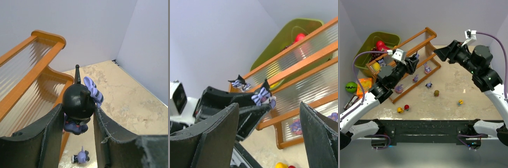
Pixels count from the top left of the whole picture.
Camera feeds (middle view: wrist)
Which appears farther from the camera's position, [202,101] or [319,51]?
[319,51]

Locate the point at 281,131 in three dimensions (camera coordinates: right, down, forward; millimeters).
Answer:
(121, 209, 653)

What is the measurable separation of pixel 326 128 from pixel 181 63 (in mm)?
722

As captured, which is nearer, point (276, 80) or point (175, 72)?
point (276, 80)

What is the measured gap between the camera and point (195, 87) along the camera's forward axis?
74.5 centimetres

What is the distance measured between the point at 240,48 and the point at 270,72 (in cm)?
41.3

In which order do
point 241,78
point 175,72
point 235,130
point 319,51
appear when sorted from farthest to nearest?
point 175,72
point 241,78
point 319,51
point 235,130

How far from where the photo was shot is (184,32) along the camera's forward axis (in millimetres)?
681

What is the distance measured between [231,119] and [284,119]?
402 mm

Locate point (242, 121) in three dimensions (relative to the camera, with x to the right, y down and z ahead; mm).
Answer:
(-20, 67, 274)

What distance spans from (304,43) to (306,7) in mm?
362

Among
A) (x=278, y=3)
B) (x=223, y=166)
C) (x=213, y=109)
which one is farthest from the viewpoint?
(x=278, y=3)

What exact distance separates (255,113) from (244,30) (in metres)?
0.646

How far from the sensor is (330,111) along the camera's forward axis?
551 millimetres

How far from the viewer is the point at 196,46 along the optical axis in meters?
0.713

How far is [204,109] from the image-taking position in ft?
0.836

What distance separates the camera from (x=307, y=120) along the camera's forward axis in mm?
111

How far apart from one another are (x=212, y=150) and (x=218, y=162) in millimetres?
15

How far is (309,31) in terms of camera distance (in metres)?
0.752

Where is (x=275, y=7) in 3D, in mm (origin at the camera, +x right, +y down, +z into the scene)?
(112, -404, 792)

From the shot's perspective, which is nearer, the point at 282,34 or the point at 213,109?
the point at 213,109

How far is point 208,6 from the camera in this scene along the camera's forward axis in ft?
2.317

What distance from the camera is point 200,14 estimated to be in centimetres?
69.7
